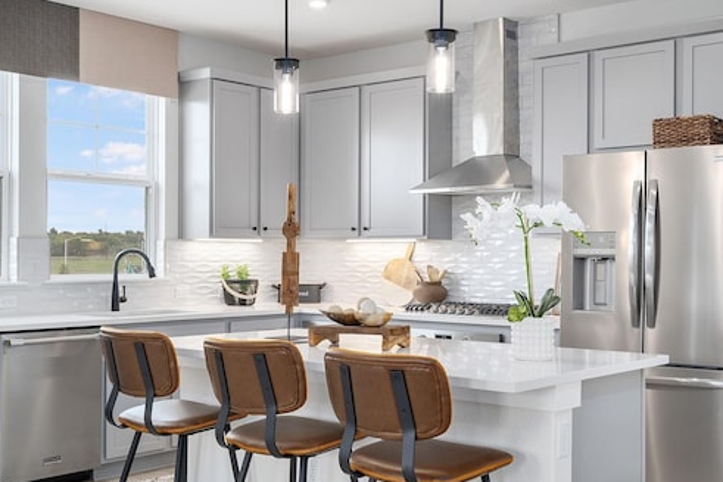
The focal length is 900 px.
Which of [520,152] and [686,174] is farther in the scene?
[520,152]

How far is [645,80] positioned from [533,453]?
9.81ft

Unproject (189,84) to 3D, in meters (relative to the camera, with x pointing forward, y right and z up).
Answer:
(6.41, -1.22, 1.11)

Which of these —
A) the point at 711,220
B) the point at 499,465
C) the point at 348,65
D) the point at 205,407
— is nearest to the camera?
the point at 499,465

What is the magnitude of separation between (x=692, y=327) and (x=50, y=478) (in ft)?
11.7

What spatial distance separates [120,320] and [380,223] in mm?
2100

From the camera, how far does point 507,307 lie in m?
5.88

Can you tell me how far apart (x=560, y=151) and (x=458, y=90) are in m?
1.16

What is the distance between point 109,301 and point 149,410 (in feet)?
9.20

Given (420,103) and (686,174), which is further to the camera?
(420,103)

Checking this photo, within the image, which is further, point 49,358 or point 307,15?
point 307,15

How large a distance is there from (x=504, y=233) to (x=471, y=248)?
283 mm

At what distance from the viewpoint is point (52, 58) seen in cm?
558

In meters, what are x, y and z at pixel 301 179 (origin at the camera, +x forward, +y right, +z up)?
(6.96, -0.47, 0.48)

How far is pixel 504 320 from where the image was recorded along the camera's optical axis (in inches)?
213

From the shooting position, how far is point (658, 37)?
5154mm

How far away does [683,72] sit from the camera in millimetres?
5077

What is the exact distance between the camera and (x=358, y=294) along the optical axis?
7041mm

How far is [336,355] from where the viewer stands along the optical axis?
2.70 metres

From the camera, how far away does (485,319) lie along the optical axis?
18.1 feet

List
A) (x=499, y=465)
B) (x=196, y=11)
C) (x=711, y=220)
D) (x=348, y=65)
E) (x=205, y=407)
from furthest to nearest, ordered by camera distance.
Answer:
1. (x=348, y=65)
2. (x=196, y=11)
3. (x=711, y=220)
4. (x=205, y=407)
5. (x=499, y=465)

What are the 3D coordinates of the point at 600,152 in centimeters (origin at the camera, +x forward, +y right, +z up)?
(540, 142, 52)

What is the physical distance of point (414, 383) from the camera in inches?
101
